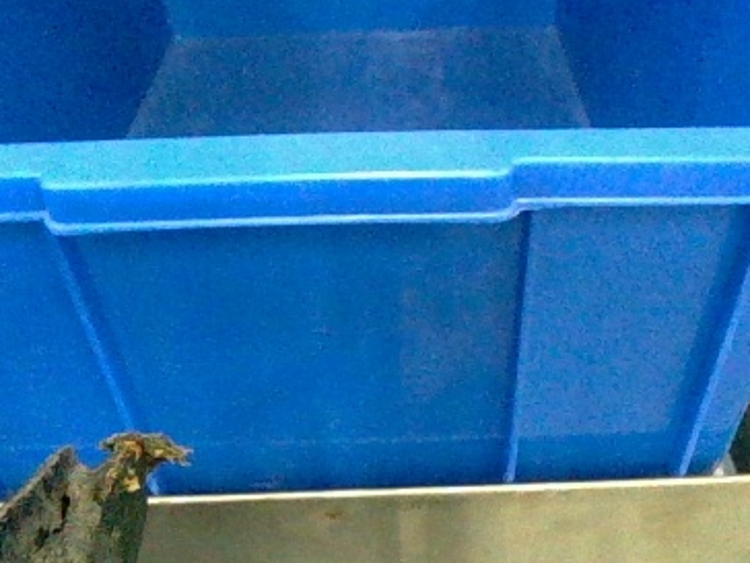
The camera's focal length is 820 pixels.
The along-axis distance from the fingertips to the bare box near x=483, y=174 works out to 11.6 cm.
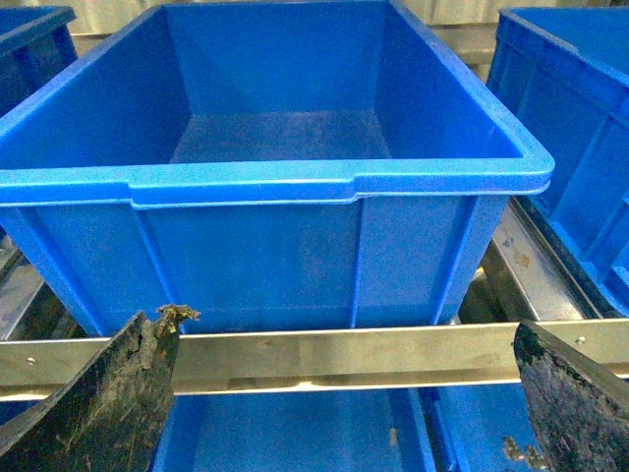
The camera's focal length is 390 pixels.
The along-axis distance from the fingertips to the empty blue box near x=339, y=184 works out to 11.7 cm.
